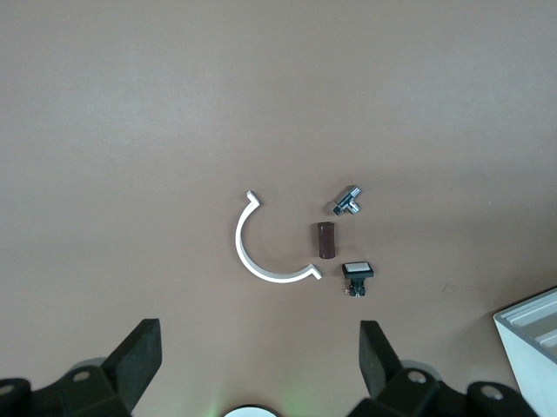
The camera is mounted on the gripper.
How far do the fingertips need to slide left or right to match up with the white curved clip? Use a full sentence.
Measured left/right from the fingertips, the white curved clip sits 0.010 m right.
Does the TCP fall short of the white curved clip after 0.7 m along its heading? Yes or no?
no
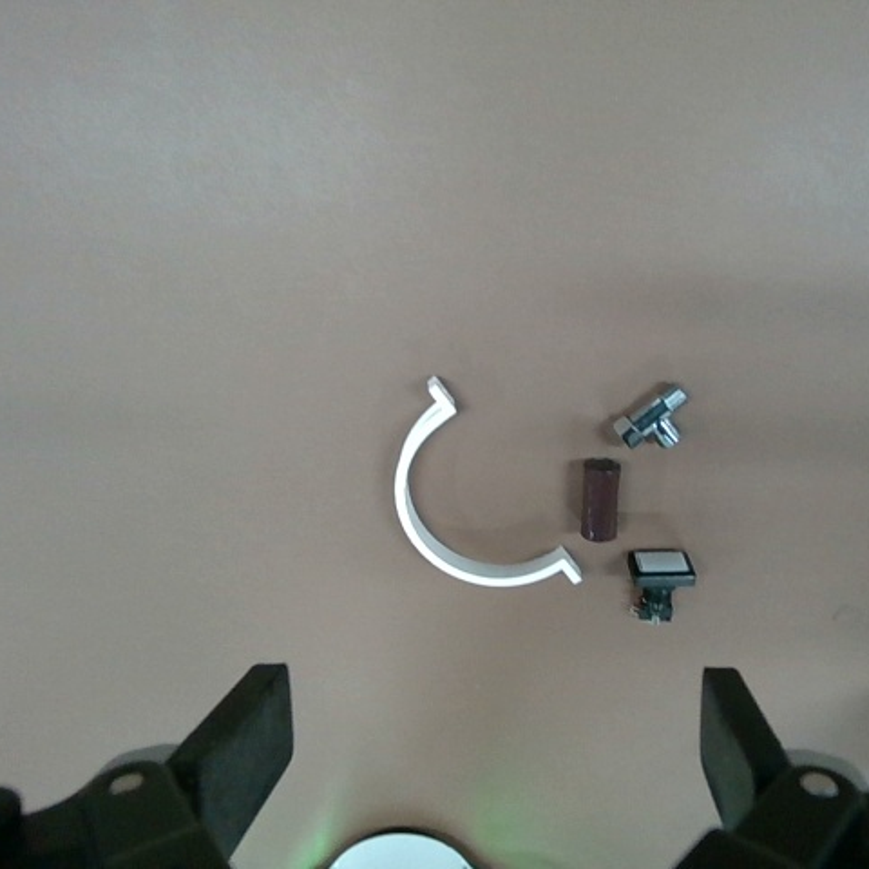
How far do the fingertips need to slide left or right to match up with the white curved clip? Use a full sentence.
Measured left/right from the fingertips, the white curved clip sits 0.032 m left.
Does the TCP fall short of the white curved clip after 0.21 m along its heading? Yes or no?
yes
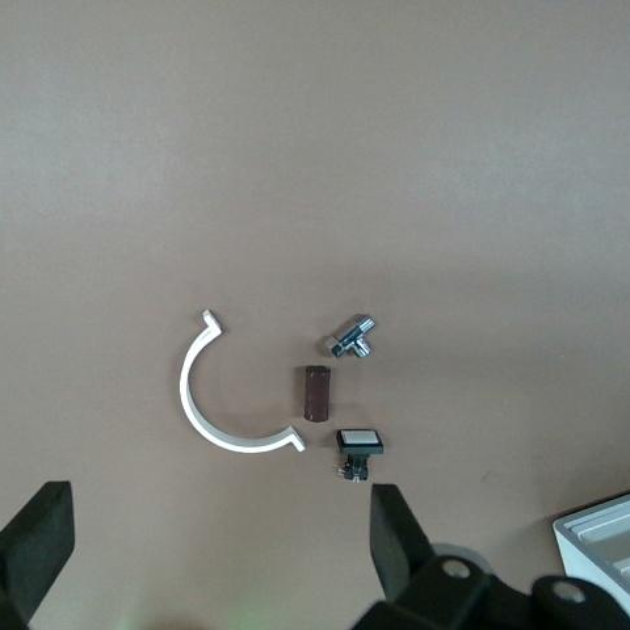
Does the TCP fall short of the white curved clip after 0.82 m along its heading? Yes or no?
no
